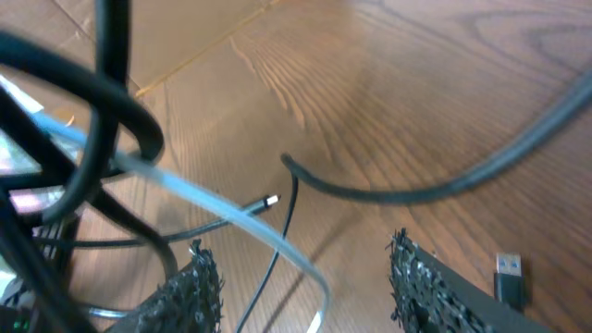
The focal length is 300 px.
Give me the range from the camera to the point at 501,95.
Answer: It's roughly 27.7 cm from the lens.
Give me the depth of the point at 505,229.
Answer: 20.6 cm.
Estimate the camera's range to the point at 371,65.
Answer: Looks like 40.0 cm.
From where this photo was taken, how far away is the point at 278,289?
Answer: Roughly 25.4 cm from the viewpoint.
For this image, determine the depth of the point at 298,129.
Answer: I'd estimate 38.1 cm.
